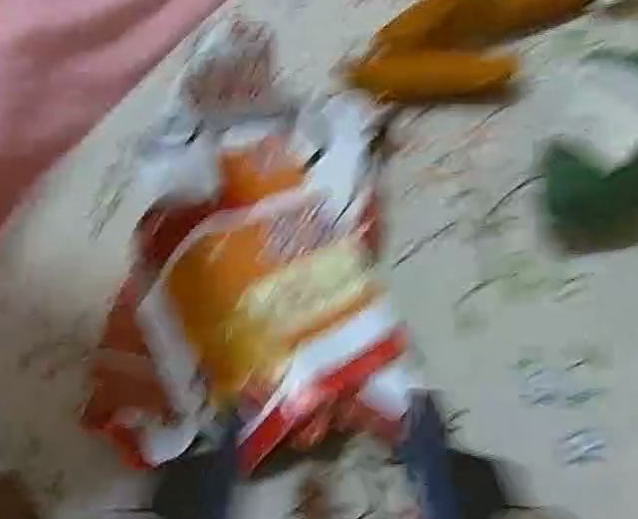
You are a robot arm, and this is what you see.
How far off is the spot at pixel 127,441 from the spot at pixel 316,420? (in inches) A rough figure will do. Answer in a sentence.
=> A straight line from the spot at pixel 316,420 to the spot at pixel 127,441 would be 2in long.
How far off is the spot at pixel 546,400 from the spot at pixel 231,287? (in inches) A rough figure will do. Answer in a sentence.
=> A straight line from the spot at pixel 231,287 to the spot at pixel 546,400 would be 3in long.
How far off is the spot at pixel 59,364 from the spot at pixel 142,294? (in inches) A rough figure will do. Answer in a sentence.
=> A straight line from the spot at pixel 142,294 to the spot at pixel 59,364 would be 2in long.
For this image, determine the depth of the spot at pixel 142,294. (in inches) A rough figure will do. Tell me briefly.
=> The depth of the spot at pixel 142,294 is 7in.
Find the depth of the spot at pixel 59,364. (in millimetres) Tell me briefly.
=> The spot at pixel 59,364 is at a depth of 197mm.
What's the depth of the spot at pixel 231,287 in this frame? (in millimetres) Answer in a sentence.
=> Along the camera's viewing axis, the spot at pixel 231,287 is 163mm out.
